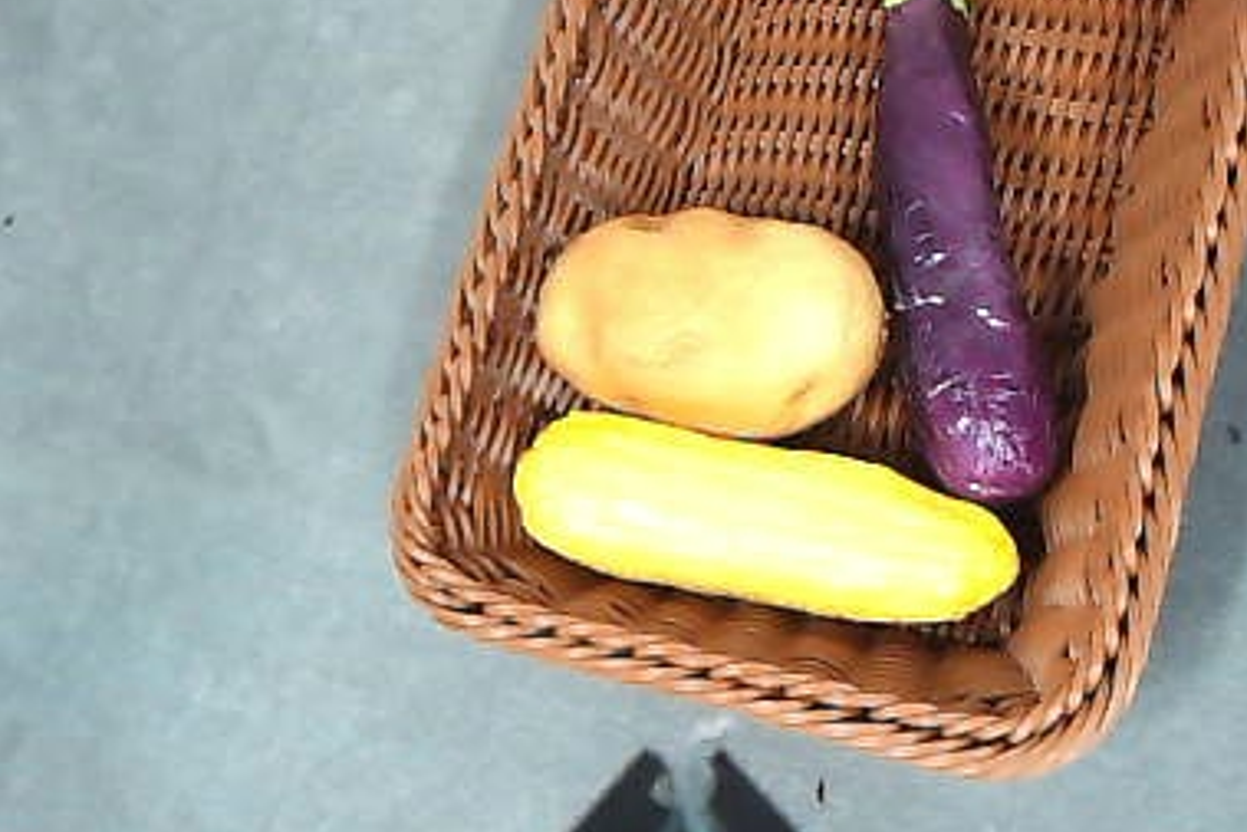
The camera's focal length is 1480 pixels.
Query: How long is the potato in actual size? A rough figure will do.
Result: Maybe 9 centimeters.
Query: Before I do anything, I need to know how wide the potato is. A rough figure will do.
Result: 5 centimeters or so.
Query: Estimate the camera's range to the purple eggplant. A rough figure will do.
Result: Close to 37 centimeters.
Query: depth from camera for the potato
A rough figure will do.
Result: The camera is 37 centimeters from the potato.
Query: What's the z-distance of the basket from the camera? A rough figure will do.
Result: Looks like 37 centimeters.
